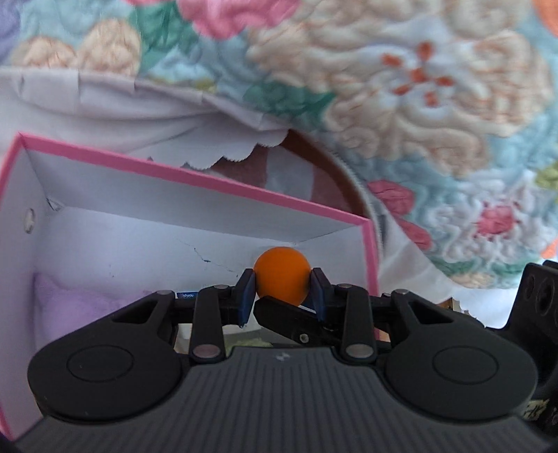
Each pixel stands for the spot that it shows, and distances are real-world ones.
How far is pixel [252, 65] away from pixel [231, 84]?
Around 2.8cm, point to point.
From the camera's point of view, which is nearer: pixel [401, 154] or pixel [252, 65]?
Looks like pixel [252, 65].
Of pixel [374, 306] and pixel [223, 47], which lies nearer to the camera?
The closer one is pixel [374, 306].
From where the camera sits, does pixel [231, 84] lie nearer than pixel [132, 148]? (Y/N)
Y.
